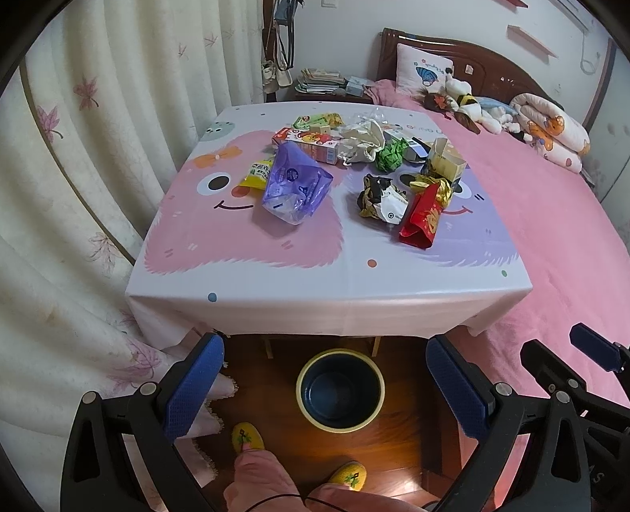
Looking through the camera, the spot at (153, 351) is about 35 cm away.
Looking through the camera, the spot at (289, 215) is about 31 cm away.
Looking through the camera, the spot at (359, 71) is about 130 cm away.
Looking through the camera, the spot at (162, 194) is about 41 cm away.
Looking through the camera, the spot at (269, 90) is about 114 cm away.
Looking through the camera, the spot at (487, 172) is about 71 cm away.
